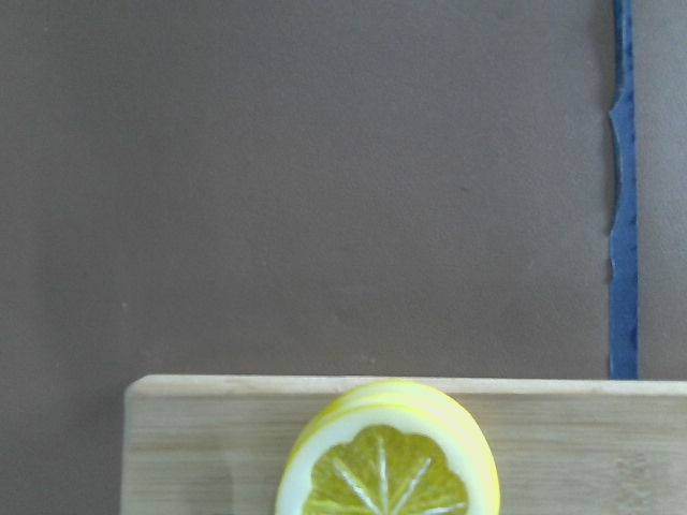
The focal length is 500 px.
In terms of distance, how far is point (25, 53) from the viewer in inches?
6.67

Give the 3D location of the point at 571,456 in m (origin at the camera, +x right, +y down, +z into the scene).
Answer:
(0.071, 0.063, 0.155)

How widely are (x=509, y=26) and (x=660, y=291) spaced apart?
0.11 m

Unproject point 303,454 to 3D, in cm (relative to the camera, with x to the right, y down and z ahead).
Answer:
(-1.1, 5.2, 13.0)

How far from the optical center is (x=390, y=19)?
174 millimetres

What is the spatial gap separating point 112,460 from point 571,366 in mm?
158

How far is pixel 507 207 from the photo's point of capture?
0.17 m

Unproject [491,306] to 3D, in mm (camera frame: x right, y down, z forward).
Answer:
(50, 17, 171)

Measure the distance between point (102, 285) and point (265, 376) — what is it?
0.06 m

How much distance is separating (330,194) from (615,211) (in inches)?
3.95

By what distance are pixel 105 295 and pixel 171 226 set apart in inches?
1.25

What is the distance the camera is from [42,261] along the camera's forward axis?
167 mm

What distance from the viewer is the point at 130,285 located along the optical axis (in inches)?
6.59

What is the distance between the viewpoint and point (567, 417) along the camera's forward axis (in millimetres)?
156

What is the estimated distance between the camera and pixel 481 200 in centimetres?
17.3

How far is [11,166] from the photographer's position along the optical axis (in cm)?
16.8

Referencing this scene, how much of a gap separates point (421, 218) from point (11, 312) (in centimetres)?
14.2

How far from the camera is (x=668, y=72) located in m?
0.18
